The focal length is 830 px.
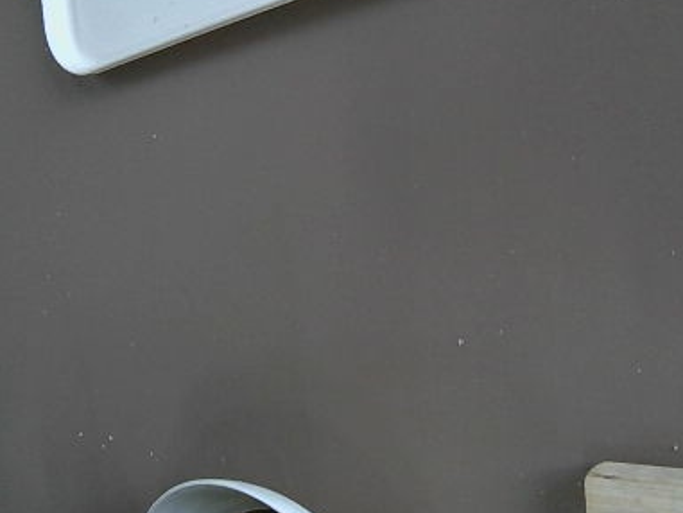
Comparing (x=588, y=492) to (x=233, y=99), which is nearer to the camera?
(x=588, y=492)

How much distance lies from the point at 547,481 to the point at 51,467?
334 millimetres

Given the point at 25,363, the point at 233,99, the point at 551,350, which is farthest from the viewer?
the point at 25,363

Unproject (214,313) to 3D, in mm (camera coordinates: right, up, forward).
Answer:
(-66, -29, 431)

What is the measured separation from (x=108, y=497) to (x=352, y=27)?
1.007 feet

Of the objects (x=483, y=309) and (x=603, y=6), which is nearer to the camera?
(x=603, y=6)

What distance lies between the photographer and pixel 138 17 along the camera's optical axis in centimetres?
44.9

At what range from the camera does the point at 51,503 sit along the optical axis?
525 millimetres

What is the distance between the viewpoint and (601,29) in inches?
12.06

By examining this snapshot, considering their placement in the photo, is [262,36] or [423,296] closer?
[423,296]

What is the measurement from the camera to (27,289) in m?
0.527

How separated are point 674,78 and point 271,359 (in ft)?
0.732

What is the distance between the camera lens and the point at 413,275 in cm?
35.9

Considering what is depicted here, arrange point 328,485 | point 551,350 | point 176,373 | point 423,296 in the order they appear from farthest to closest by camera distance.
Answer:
point 176,373, point 328,485, point 423,296, point 551,350

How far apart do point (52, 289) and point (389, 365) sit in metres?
0.247

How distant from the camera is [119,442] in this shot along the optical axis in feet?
1.581

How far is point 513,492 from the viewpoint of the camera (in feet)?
1.096

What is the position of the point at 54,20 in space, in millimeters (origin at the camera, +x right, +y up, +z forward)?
(-162, 133, 477)

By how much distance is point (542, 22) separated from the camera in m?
0.320

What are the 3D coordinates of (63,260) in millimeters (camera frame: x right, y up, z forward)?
(-168, -3, 505)

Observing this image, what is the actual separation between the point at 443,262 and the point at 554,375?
66mm

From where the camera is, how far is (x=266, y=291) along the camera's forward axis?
1.343 feet

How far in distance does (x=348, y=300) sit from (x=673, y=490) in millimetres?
161
